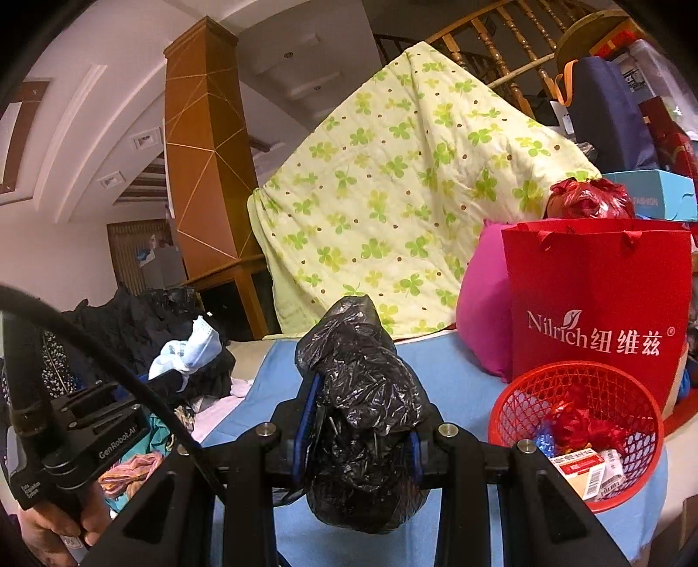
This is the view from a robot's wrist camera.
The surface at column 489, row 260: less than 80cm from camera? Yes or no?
yes
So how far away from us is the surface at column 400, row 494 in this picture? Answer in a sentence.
The surface at column 400, row 494 appears at a camera distance of 8.4cm.
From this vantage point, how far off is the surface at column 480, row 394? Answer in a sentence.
Looking through the camera, the surface at column 480, row 394 is about 49.9cm away.
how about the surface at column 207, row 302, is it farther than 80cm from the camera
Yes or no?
yes
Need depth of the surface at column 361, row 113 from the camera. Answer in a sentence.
The camera sees the surface at column 361, row 113 at a depth of 104.4cm.
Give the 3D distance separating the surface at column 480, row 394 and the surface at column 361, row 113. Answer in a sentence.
distance from the surface at column 480, row 394 to the surface at column 361, row 113 is roughly 126.2cm
